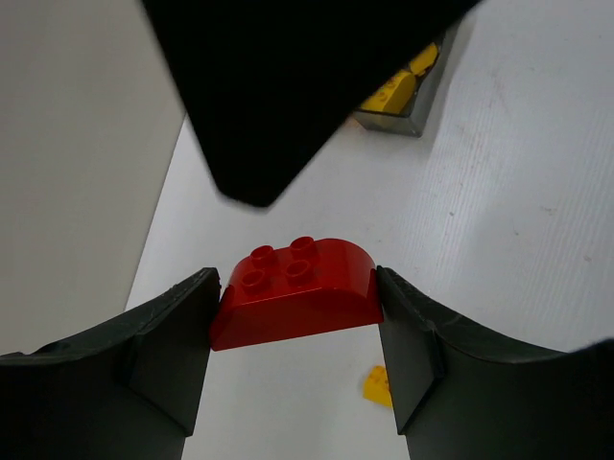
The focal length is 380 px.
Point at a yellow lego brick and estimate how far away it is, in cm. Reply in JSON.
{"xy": [376, 390], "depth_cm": 36.7}
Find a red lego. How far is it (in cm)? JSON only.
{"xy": [308, 287], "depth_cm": 12.2}
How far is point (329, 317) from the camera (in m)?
0.126
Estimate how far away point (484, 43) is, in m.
0.406
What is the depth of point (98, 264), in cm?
56.2
